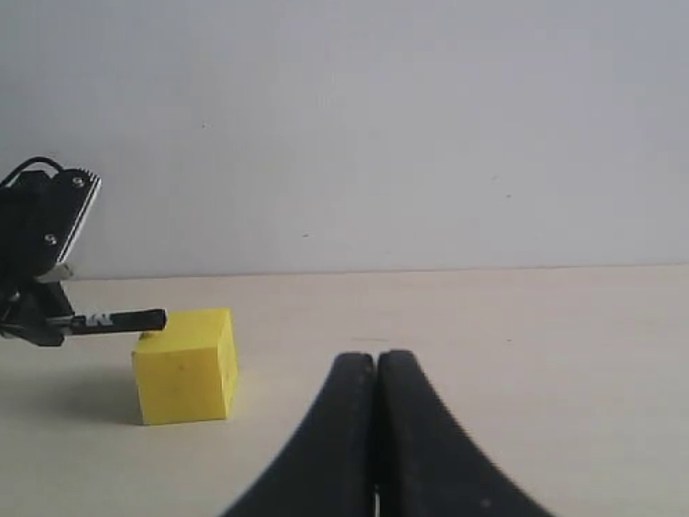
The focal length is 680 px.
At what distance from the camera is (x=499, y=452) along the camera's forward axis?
415 millimetres

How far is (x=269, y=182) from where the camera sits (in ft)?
2.232

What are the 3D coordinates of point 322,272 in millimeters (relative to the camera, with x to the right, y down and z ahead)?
(-23, 14, 709)

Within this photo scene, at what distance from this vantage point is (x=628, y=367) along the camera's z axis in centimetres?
51.0

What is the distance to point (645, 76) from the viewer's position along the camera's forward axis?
62.4 cm

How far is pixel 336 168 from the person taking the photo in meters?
0.672

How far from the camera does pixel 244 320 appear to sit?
61.5 cm

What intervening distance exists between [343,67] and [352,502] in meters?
0.596

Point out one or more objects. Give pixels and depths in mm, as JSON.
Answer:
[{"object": "cube", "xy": [185, 366], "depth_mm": 460}, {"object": "marker", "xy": [112, 320], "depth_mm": 466}]

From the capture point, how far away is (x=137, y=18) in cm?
62.8

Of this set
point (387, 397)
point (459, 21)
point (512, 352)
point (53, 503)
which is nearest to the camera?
point (387, 397)

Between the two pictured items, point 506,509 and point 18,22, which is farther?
point 18,22

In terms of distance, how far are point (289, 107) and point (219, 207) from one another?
0.125 meters

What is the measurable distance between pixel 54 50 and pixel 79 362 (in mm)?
293

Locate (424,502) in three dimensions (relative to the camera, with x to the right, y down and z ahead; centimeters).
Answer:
(0.9, 2.6, 7.4)

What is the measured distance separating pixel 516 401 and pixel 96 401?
298 mm

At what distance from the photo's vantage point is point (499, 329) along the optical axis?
576 mm

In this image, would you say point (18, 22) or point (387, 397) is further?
point (18, 22)
